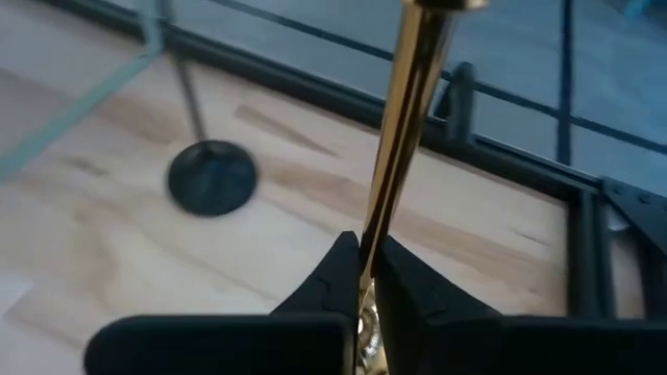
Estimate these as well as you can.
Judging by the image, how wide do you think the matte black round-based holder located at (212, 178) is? ~66 mm
